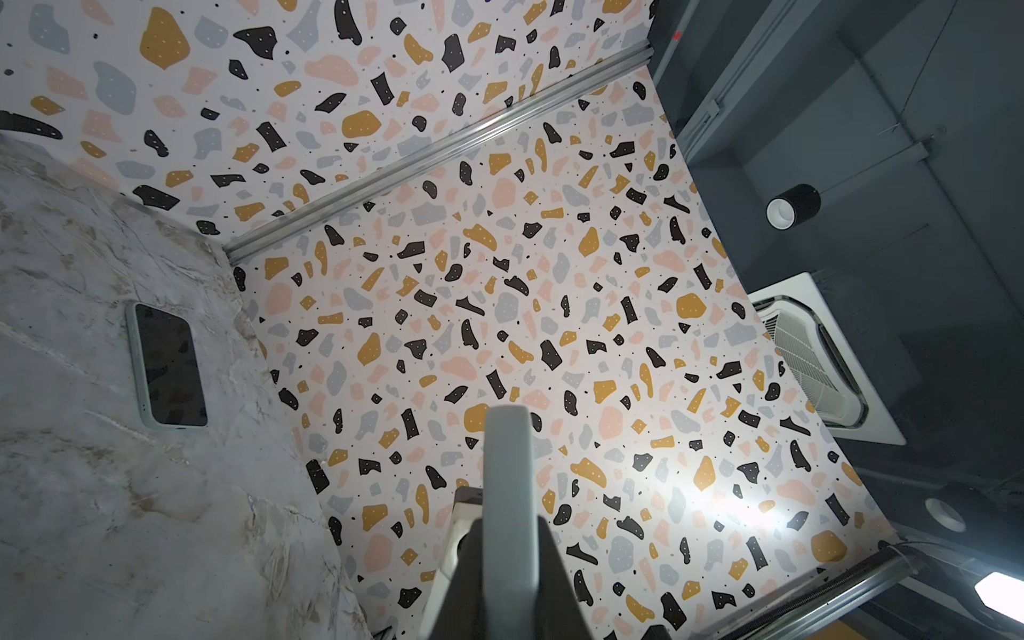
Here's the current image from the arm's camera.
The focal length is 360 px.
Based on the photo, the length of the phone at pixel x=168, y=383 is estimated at 14.8 cm.
